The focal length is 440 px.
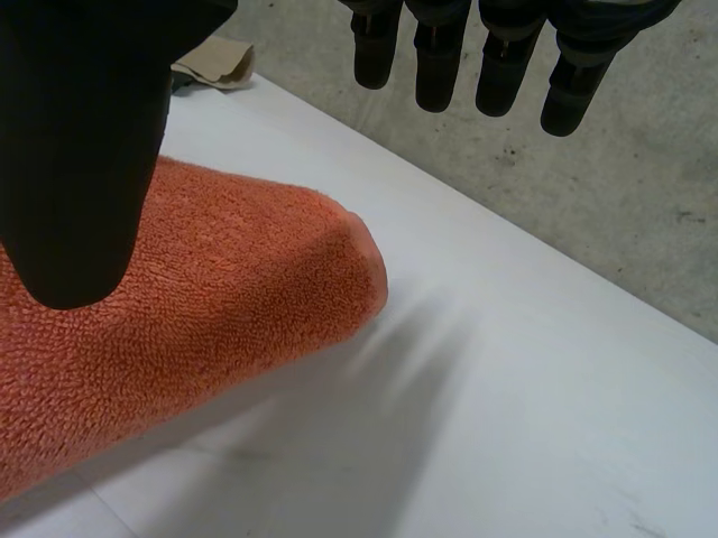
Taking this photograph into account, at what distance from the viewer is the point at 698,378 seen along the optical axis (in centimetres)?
40.1

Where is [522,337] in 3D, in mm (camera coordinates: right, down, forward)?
(123, 53, 324)

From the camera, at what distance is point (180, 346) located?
14.0cm

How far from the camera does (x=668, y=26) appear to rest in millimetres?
443

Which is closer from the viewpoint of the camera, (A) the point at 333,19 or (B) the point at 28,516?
(B) the point at 28,516

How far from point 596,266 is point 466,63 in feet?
0.982

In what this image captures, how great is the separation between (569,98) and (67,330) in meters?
0.162

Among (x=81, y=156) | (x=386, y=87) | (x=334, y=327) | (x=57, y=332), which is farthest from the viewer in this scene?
(x=386, y=87)

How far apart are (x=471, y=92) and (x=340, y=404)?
47.7cm

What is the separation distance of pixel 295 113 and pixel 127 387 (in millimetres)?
516

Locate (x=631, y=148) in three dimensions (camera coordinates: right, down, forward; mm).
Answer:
(308, -130, 489)

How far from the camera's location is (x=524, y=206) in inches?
22.21

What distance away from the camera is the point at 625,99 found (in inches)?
18.83

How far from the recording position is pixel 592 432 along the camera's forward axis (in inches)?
10.54

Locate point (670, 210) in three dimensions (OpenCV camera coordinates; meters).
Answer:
(0.351, -0.062, 0.488)

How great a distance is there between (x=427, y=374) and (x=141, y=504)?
15.4cm

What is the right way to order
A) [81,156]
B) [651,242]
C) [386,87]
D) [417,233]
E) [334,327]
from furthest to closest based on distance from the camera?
[386,87]
[651,242]
[417,233]
[334,327]
[81,156]

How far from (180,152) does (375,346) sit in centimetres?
22.1

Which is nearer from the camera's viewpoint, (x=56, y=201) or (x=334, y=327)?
(x=56, y=201)

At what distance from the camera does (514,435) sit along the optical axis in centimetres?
23.8

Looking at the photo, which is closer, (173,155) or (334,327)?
(334,327)

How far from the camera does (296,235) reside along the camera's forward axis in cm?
20.4

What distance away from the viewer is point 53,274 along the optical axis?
7.7cm
